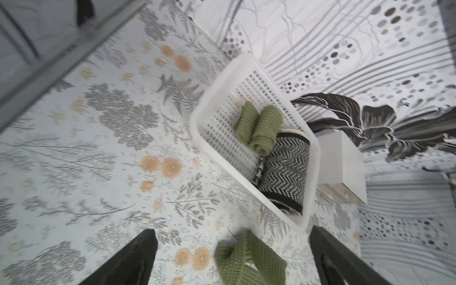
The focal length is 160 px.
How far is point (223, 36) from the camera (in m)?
0.48
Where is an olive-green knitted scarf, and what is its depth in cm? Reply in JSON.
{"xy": [250, 251], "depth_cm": 35.9}
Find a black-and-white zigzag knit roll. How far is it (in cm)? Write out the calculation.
Position in the image: (279, 180)
Opposite edges: (258, 168), (306, 174)
Apparent size = sqrt((306 - 258)**2 + (174 - 168)**2) = 48 px
Physical size ~ 12.2 cm
Distance = focal length * physical size / apparent size = 160 * 12.2 / 48 = 40.7 cm
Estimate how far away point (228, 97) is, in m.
0.46
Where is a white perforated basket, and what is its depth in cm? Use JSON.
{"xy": [243, 83], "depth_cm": 43.5}
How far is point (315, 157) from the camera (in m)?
0.47
